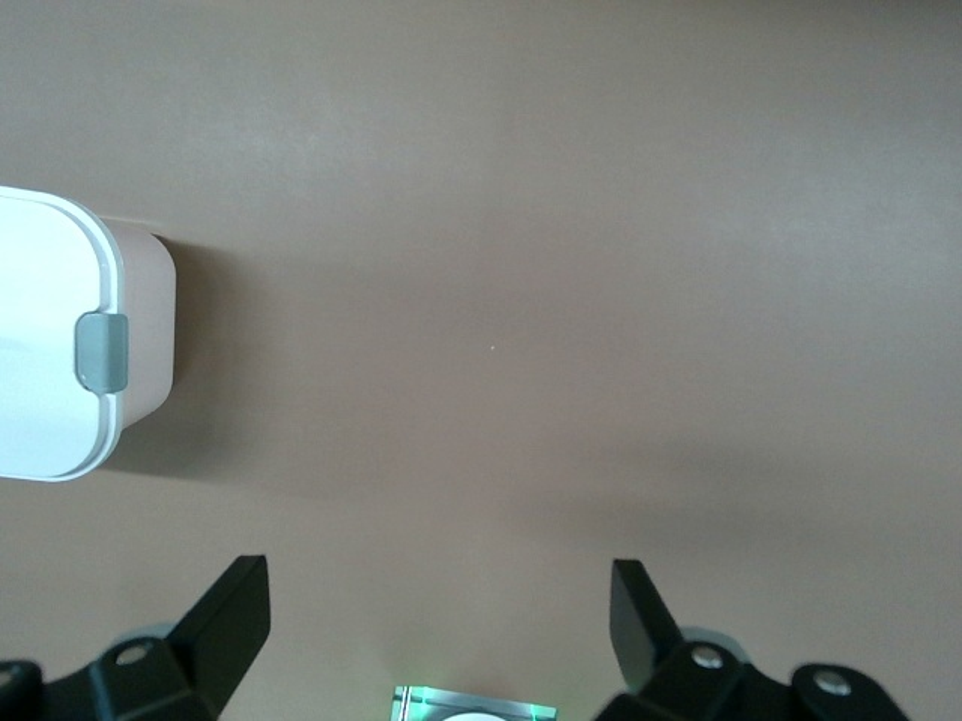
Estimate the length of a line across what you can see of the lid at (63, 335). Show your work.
Actual size: about 23.0 cm
Opposite edges: (63, 200), (63, 479)
Size in pixels = 479 - 200 = 279 px
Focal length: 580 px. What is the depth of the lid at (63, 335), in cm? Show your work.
Depth = focal length * actual size / size in pixels = 580 * 23.0 / 279 = 47.8 cm
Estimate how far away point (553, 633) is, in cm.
66.7
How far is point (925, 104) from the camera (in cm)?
56.4
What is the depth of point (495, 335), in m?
0.609
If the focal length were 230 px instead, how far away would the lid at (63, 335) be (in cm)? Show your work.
Depth = focal length * actual size / size in pixels = 230 * 23.0 / 279 = 19.0 cm
